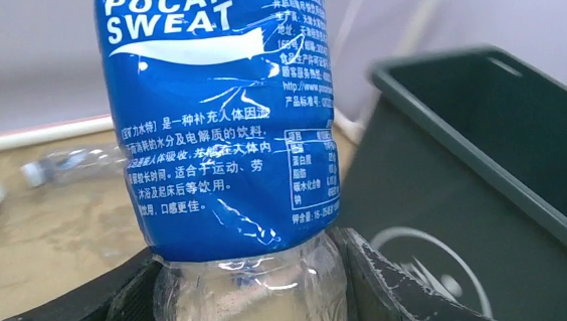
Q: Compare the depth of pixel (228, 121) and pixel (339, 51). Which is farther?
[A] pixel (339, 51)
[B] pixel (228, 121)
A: [A] pixel (339, 51)
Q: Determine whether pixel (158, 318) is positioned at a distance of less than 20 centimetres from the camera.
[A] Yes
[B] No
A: [A] Yes
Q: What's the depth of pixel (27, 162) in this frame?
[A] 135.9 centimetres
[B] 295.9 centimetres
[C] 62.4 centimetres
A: [C] 62.4 centimetres
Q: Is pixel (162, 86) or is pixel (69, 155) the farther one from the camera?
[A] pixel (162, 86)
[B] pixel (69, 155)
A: [B] pixel (69, 155)
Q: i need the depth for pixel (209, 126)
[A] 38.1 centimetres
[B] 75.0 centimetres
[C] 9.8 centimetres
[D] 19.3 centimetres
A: [C] 9.8 centimetres
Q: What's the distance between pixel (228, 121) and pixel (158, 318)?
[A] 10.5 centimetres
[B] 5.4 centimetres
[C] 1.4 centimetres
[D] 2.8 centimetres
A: [B] 5.4 centimetres
